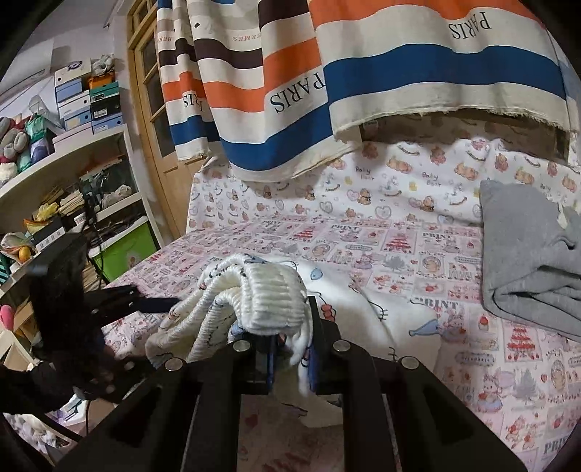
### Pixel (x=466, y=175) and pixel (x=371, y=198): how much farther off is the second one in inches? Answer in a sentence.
Seen from the camera, pixel (x=371, y=198) lies further off than pixel (x=466, y=175) by about 5.3 in.

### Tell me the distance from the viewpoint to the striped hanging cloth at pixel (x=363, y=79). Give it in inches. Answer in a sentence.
The z-distance from the camera to the striped hanging cloth at pixel (x=363, y=79) is 10.2 in.

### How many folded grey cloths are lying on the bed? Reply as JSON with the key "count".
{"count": 1}

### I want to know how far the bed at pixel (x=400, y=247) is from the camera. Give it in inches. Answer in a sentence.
The distance between the lens and the bed at pixel (x=400, y=247) is 12.4 in.

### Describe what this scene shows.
A black gripper in the foreground is at a bed covered with a patterned sheet, with a bunched-up white cloth at its fingers and a grey cloth lying to the right. Curtains with orange, blue and dark brown stripes hang behind the bed. On the left are cluttered shelves with stacked boxes and soft toys, next to a wooden door or window frame.

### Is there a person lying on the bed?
No, nobody is lying on the bed.

